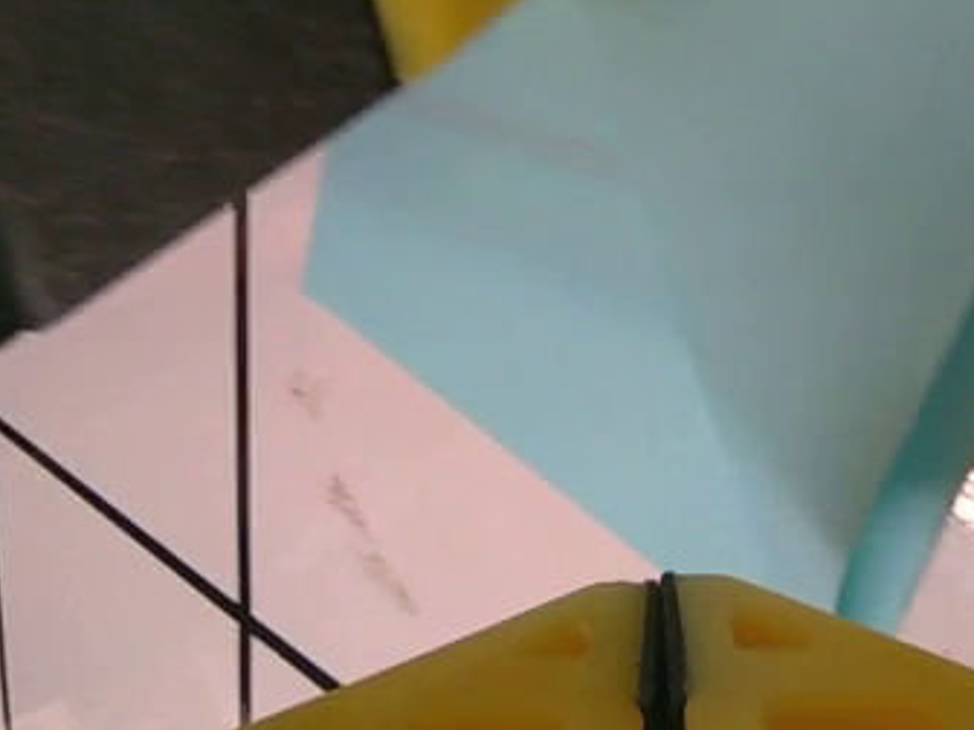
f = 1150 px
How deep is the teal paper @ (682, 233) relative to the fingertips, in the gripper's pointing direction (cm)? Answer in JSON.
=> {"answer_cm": 4.2}
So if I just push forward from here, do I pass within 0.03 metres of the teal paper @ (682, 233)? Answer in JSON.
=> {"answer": true}
